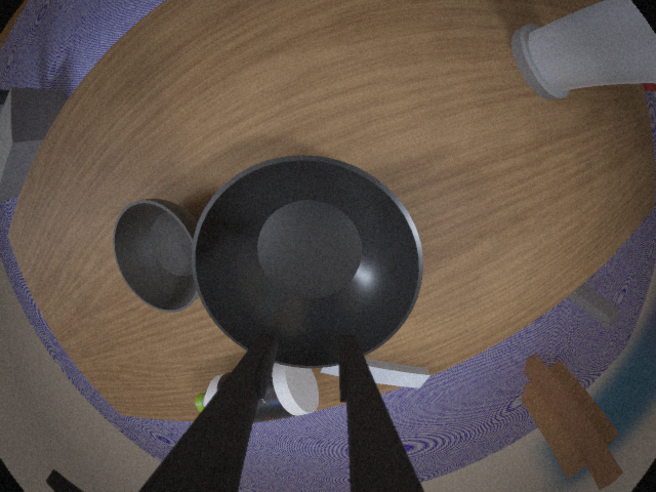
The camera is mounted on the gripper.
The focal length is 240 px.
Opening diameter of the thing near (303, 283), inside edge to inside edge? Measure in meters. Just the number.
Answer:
0.15
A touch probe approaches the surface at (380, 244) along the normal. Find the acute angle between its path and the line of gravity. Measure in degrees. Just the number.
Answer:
48
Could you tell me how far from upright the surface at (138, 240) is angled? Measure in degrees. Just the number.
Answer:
30
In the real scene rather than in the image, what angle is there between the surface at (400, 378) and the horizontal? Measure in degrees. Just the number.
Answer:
0
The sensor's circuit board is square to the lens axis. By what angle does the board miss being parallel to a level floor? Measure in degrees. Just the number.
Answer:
19
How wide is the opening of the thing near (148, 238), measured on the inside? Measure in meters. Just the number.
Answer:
0.10
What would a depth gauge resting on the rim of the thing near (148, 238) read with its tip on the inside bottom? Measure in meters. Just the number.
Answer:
0.04
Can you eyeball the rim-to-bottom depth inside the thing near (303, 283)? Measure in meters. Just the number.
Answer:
0.06
